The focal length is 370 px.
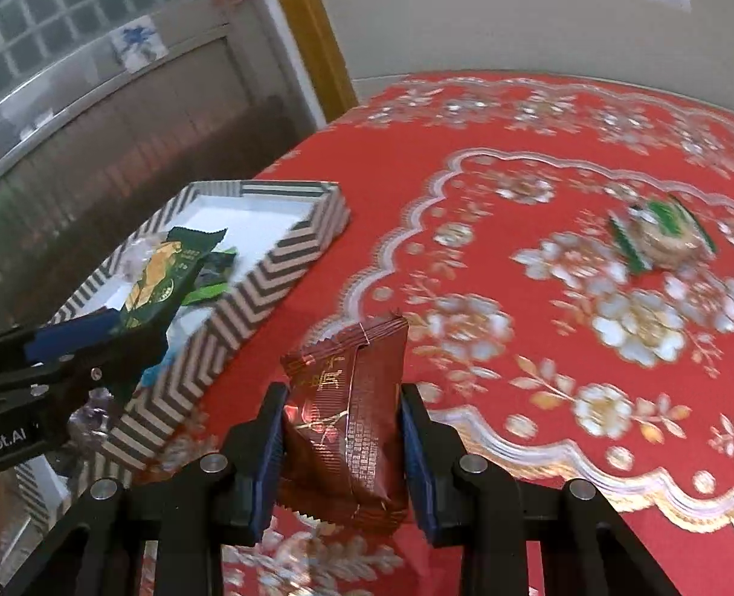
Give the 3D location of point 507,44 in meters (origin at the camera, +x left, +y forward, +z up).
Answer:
(-0.252, 0.506, 0.441)

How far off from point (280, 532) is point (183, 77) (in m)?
0.643

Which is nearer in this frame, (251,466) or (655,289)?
(251,466)

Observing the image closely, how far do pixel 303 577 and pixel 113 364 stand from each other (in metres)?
0.122

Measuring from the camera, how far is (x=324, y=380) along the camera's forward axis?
0.352 feet

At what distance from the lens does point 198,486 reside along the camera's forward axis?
0.064 meters

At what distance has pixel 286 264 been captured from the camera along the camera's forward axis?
0.250 meters

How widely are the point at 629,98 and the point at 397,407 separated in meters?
0.557

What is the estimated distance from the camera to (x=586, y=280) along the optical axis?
0.200m

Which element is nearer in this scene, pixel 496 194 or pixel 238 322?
pixel 238 322

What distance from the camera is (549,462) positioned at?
0.455 ft

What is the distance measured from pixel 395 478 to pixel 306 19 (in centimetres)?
80.7

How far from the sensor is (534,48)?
1.586 ft

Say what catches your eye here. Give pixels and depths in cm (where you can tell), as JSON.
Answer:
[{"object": "striped box", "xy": [255, 285], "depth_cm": 23.1}, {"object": "red tablecloth", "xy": [556, 394], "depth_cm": 16.0}, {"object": "dark red snack packet", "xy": [348, 426], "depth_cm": 9.5}, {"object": "green-wrapped snack", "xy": [663, 232]}]

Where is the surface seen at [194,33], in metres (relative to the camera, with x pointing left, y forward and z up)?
(0.283, 0.463, 0.455)

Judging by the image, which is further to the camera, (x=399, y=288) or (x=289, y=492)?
(x=399, y=288)

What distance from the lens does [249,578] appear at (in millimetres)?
129

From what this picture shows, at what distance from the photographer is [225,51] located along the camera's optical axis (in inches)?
20.77
